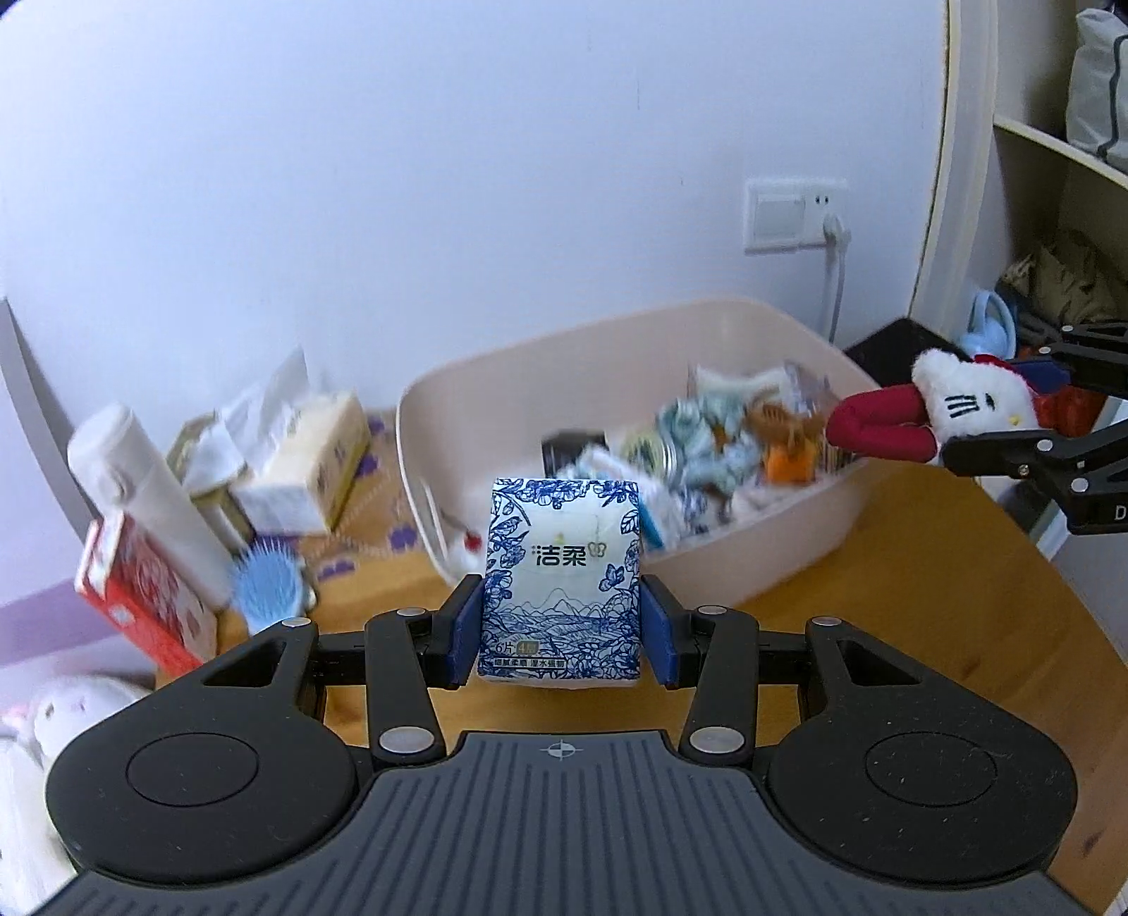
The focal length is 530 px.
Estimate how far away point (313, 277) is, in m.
0.418
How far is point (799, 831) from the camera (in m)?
0.044
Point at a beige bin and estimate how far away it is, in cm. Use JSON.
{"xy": [471, 421], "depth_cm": 39.4}
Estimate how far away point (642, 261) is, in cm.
53.4
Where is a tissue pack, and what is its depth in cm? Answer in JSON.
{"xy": [562, 561], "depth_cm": 13.7}
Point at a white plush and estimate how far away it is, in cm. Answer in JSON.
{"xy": [969, 399], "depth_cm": 19.6}
